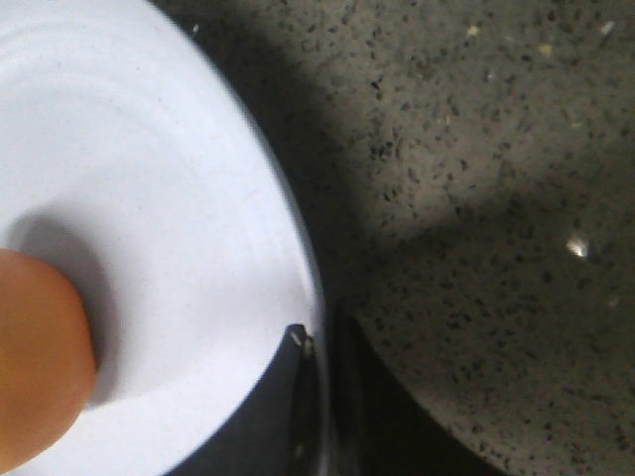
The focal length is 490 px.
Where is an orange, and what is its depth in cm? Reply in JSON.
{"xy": [47, 361], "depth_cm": 14.2}
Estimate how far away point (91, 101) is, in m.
0.149
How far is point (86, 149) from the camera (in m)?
0.154
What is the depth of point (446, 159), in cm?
12.0
